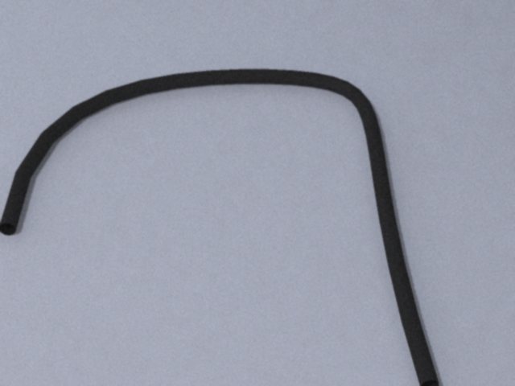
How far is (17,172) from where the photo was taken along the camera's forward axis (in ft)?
1.708

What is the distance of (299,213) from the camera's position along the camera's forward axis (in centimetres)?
51.6

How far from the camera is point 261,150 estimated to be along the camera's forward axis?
1.784 ft

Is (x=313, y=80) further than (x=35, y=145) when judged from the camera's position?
Yes

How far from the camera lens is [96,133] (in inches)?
21.63

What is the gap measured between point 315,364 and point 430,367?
0.126ft

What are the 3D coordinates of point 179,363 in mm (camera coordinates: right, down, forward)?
(-26, 57, 457)

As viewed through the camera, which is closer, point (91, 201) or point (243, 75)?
point (91, 201)

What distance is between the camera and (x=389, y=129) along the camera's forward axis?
0.556m

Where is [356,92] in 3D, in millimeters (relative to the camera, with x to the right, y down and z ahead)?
(41, -42, 565)

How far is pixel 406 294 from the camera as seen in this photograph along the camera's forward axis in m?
0.476

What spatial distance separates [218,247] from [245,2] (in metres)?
0.165

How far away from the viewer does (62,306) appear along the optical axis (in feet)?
1.560

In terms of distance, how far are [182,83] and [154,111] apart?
1.9cm

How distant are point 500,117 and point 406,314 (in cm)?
13.0

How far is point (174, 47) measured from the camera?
0.596 metres

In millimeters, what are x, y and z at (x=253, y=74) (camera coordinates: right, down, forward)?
(-2, -50, 573)

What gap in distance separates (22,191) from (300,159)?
110 millimetres

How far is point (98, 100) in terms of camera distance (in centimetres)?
55.6

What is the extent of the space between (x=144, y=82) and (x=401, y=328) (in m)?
0.164

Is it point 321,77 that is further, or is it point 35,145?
point 321,77
